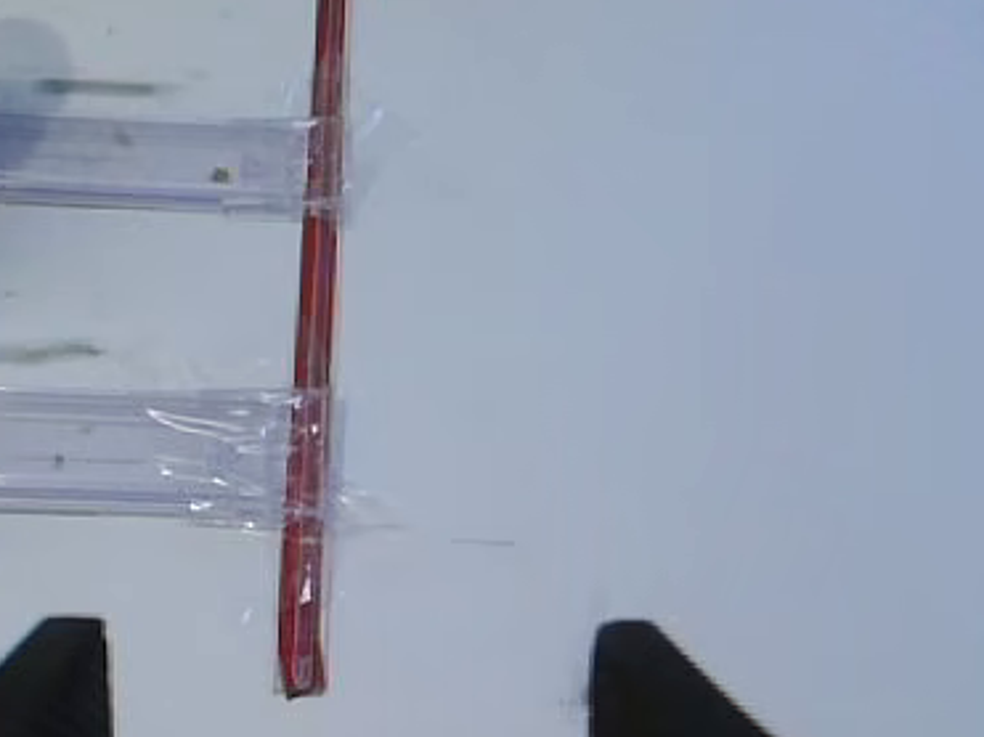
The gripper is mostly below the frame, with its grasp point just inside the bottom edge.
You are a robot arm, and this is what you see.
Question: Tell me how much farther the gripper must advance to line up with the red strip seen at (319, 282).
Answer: Around 10.5 inches forward.

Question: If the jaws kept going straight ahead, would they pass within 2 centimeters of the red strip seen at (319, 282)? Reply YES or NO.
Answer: NO

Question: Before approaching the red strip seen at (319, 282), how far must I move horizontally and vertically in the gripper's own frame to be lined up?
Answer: Move the gripper 0.3 inches left and 1.8 inches down.

